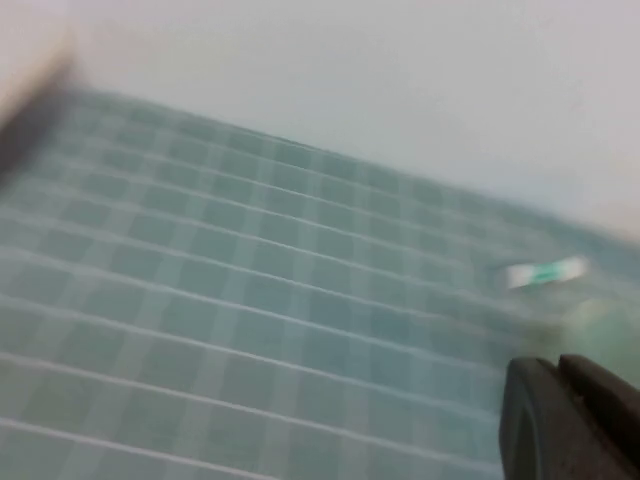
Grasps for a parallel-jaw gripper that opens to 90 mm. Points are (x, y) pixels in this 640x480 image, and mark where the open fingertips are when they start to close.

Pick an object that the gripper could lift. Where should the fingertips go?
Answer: [[552, 254], [576, 292]]

